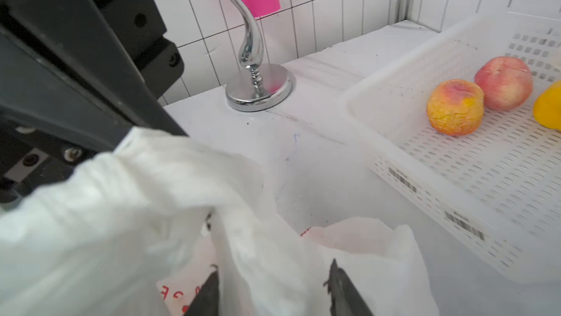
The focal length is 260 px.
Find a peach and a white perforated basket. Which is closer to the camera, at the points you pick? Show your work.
Peach: pixel (503, 78), depth ≈ 36.7 cm
White perforated basket: pixel (544, 199), depth ≈ 30.2 cm
Compare the depths: 30.2 < 36.7
Closer to the camera: white perforated basket
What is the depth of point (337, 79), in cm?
57.2
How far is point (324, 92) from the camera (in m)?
0.545
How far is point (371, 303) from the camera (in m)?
0.130
